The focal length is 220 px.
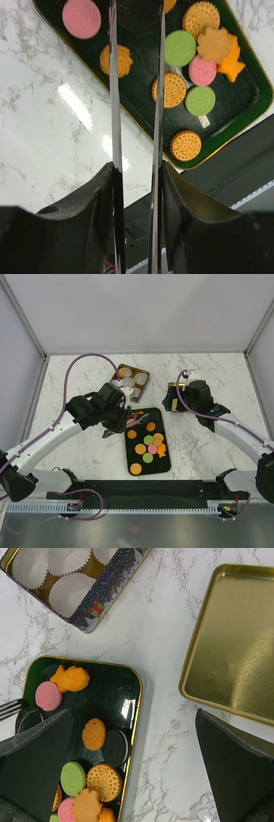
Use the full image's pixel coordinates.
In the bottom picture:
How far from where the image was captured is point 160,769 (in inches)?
11.02

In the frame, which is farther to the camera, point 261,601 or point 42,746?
point 261,601

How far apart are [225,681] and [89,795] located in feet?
0.708

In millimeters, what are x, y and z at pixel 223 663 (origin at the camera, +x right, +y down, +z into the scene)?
(103, -26, 267)

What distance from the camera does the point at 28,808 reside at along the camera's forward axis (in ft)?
0.295

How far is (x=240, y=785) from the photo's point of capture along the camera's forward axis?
0.087m

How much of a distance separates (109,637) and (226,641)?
0.158m

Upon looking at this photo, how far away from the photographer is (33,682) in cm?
33.9

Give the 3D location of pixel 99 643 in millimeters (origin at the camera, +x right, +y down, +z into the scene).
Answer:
(-55, -60, 327)

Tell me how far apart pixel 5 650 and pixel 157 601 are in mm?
271

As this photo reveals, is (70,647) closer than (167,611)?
No

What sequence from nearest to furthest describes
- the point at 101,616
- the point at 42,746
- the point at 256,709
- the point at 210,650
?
1. the point at 42,746
2. the point at 256,709
3. the point at 210,650
4. the point at 101,616

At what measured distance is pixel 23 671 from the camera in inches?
14.36

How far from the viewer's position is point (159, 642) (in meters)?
0.300

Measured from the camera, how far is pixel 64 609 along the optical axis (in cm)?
32.5

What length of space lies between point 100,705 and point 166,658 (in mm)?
110

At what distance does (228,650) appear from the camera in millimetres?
267
